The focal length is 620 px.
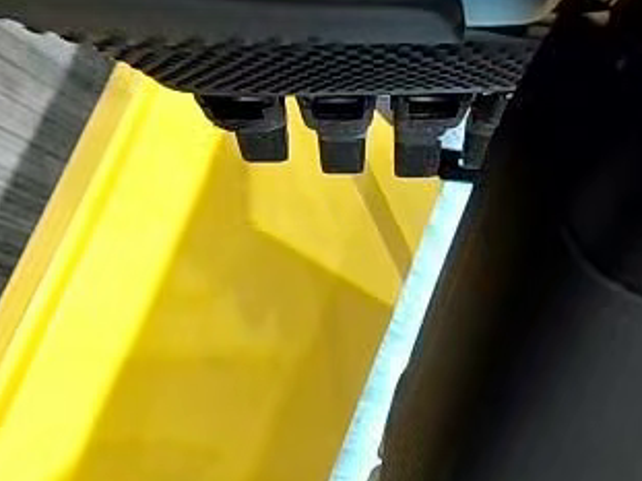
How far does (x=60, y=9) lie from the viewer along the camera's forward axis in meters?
0.069

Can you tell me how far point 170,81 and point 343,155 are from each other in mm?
117

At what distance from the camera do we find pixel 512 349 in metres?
0.069

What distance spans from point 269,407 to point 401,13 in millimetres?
650

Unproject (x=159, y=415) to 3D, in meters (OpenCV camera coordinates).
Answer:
(-0.143, 0.156, 0.586)

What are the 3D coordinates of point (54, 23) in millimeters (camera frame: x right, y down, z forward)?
(-30, -25, 73)

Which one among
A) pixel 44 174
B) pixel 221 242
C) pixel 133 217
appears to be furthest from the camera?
pixel 44 174

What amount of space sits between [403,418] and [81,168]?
0.480m

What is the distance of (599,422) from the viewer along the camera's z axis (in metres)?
0.067

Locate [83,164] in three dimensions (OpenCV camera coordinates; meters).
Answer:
(-0.189, -0.063, 0.520)

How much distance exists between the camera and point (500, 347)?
70 millimetres

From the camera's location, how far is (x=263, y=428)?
26.86 inches

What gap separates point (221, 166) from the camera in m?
0.569

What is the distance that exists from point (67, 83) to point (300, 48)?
633mm

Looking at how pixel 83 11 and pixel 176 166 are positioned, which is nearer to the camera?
pixel 83 11

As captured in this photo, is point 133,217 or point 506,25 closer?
point 506,25

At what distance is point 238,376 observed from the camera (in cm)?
63.9

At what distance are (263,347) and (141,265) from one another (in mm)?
172

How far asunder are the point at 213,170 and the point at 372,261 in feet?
0.839

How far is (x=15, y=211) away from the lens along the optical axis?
644 mm

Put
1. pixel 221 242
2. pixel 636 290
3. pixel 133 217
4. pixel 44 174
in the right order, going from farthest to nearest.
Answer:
1. pixel 44 174
2. pixel 221 242
3. pixel 133 217
4. pixel 636 290

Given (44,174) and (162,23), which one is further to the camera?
(44,174)

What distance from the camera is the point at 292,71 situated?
9.0 centimetres
